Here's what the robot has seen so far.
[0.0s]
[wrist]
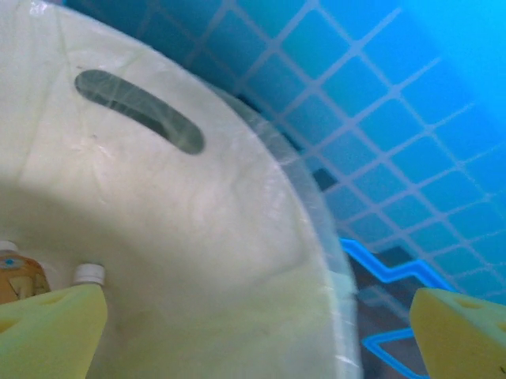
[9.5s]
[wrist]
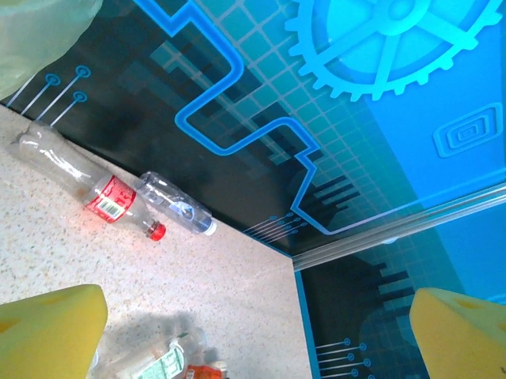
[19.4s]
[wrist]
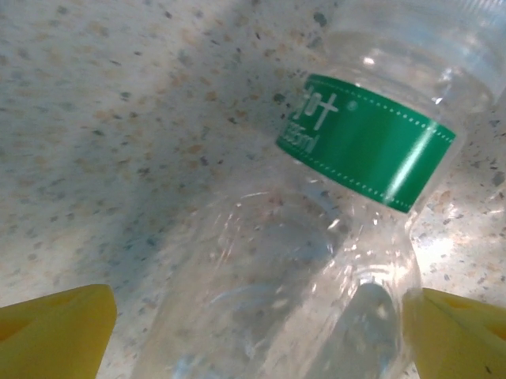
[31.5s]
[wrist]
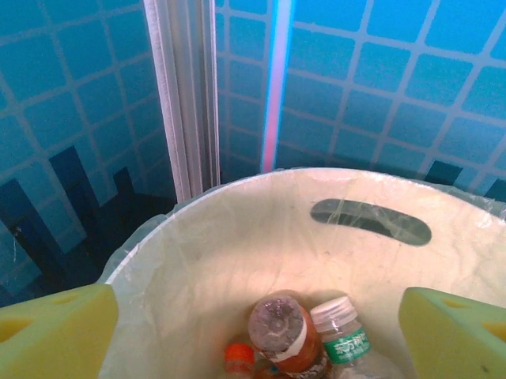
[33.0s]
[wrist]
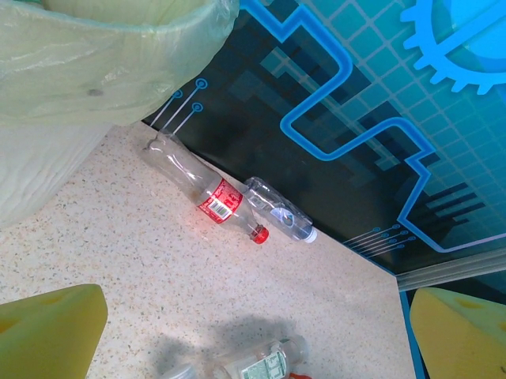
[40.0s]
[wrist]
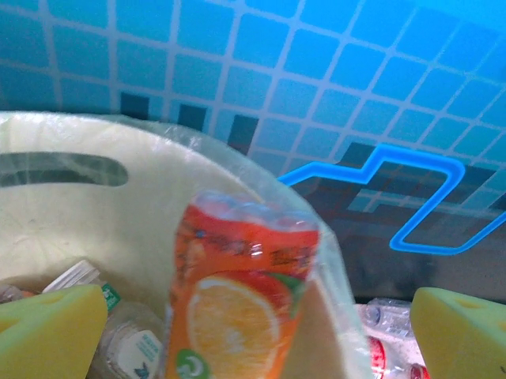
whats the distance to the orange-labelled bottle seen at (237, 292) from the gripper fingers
2.1 centimeters
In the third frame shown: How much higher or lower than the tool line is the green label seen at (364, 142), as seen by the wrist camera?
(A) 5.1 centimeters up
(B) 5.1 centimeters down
(A)
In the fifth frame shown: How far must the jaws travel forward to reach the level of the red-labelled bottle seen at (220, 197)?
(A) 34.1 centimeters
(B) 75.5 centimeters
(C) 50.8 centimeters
(A)
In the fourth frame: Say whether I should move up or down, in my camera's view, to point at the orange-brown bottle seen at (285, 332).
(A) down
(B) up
(A)
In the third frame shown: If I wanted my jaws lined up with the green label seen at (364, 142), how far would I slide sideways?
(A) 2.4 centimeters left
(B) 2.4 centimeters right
(B)
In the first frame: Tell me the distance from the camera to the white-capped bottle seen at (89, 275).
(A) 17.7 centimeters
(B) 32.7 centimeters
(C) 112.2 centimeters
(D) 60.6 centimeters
(B)
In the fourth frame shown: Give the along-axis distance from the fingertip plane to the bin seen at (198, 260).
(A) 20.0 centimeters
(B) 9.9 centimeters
(B)
